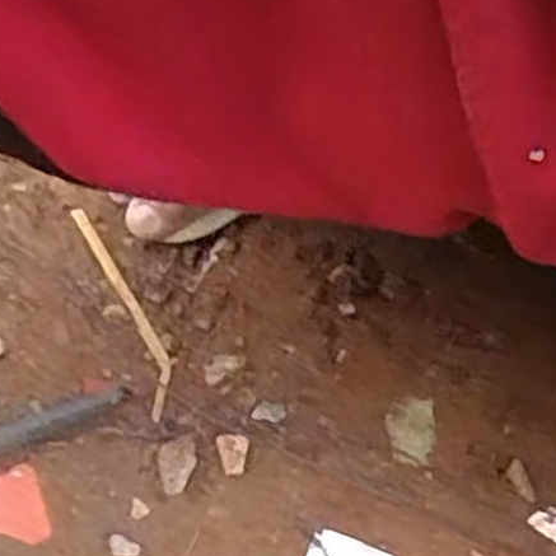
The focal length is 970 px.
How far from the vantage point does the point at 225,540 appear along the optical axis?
1.845 ft

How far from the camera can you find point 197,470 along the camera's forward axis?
0.571 m

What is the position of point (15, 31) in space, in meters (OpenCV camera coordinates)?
(-0.057, -0.054, 0.217)

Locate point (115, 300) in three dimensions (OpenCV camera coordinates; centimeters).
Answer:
(-10.1, 1.4, 61.0)

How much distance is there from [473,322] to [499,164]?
0.373m

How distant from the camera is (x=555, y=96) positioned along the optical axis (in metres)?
0.210

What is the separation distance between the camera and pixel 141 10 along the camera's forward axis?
0.730ft

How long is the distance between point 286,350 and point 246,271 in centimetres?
5.7

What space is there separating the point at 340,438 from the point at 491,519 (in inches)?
3.98

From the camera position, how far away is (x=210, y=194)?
0.274 metres

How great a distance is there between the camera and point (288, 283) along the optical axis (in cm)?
60.4

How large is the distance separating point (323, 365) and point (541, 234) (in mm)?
333

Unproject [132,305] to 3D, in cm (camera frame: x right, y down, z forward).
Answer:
(-8.9, 1.7, 60.5)

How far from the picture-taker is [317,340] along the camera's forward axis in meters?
0.592

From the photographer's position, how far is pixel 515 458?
0.566m

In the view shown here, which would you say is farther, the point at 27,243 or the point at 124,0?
the point at 27,243

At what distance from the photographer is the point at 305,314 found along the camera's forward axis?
59.7cm

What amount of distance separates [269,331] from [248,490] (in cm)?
9.7

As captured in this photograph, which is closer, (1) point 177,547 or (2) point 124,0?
(2) point 124,0

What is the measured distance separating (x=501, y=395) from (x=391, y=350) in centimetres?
7.3

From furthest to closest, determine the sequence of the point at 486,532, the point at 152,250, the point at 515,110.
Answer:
the point at 152,250 > the point at 486,532 > the point at 515,110

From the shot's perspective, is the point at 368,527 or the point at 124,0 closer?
the point at 124,0

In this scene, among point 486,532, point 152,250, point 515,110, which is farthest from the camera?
point 152,250
